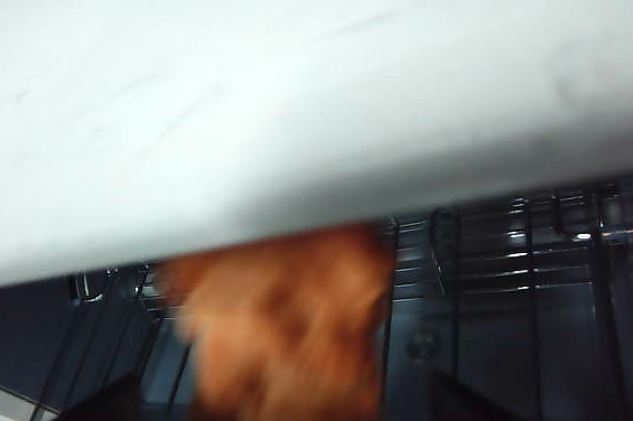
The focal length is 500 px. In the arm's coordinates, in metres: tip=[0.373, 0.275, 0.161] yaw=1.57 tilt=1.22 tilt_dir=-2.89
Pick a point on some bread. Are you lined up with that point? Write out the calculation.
Bread: at (285, 335)
Going straight down, the gripper lands at: (287, 388)
Gap right in the picture ≈ 0.017 m
Gap up in the picture ≈ -0.008 m (measured in the arm's xy plane; from this camera angle, the point appears above the landing spot)
Picture right, in the arm's axes = (cos(yaw), sin(yaw)) = (cos(1.57), sin(1.57)) = (0.001, 1.000)
Picture up, in the arm's axes = (-sin(yaw), cos(yaw)) = (-1.000, 0.001)
Move = gap right × picture right + gap up × picture up = 0.017 × (0.001, 1.000) + (-0.008) × (-1.000, 0.001) = (0.008, 0.017) m
Goal = tip + move = (0.373, 0.275) + (0.008, 0.017) = (0.381, 0.292) m
Length of the move = √(0.008² + 0.017²) = 0.019 m
Lined up (within 0.02 m)? 0.019 < 0.02, so yes
